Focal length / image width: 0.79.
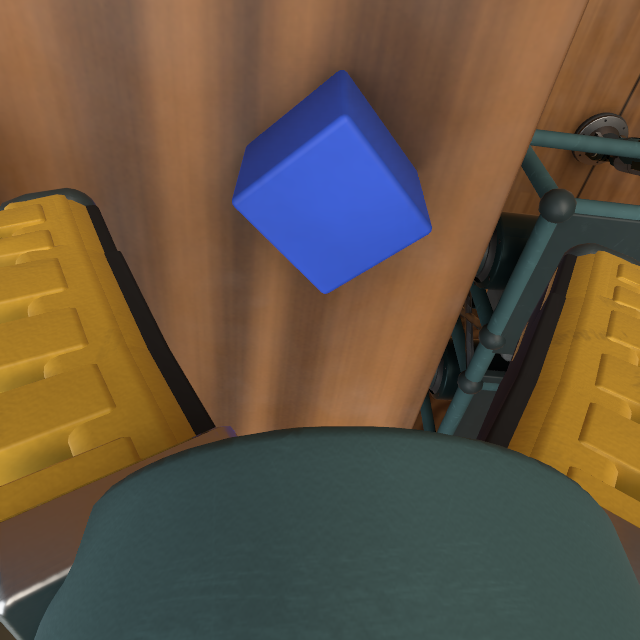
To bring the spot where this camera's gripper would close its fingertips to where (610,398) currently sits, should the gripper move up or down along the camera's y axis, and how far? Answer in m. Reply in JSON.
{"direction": "down", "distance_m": 0.020}

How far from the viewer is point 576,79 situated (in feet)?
2.946

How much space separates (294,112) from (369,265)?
0.053 meters

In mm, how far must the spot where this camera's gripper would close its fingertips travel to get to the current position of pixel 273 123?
78

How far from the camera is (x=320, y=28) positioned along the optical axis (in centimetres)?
15.0

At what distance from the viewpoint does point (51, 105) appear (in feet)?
0.545

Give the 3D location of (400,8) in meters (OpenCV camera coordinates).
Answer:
(0.023, -0.089, 0.146)

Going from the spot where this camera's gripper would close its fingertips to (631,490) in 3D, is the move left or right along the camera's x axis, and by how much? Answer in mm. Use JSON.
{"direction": "right", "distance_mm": 40}

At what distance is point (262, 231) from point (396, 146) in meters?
0.054

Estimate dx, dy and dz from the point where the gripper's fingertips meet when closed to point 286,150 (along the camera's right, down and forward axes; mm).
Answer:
(-12, -38, 24)

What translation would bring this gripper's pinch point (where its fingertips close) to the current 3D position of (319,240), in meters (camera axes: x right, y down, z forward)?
(-0.003, -0.016, 0.037)

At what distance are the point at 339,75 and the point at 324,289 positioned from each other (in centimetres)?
6.5

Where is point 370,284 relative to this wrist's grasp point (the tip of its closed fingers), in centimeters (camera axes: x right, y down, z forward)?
(1.9, -0.6, 9.8)

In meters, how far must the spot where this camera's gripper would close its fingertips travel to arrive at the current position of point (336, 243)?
0.041

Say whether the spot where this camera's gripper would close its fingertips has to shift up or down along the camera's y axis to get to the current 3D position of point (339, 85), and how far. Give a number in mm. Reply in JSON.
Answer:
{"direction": "up", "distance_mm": 59}

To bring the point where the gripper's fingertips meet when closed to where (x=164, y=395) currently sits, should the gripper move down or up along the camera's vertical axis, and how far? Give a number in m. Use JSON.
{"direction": "down", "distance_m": 0.019}

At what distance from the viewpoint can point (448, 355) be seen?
0.775 meters

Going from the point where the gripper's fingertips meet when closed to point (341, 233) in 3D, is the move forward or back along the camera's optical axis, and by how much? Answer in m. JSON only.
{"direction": "forward", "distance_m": 0.035}

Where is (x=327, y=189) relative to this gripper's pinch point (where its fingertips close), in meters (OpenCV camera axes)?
(-0.001, -0.028, 0.026)

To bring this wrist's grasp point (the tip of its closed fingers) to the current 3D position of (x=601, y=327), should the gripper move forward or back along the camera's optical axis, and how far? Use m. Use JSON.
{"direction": "back", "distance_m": 0.028}
